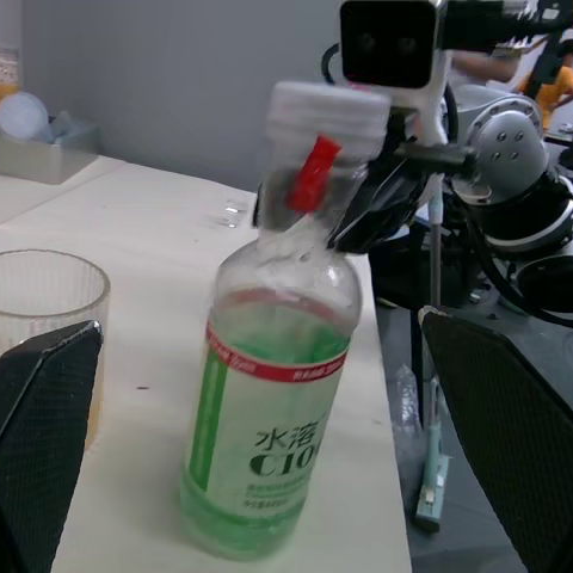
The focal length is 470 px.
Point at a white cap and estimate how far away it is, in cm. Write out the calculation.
Position in the image: (305, 110)
Edge pixels: (269, 106), (386, 130)
Apparent span = sqrt((386 - 269)^2 + (130 - 106)^2) = 119 px
True span ≈ 3.9 cm
Depth = focal length * true span / apparent span = 470 * 3.9 / 119 = 15.4 cm
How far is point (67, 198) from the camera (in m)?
0.58
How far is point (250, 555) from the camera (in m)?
0.21
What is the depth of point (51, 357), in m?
0.07
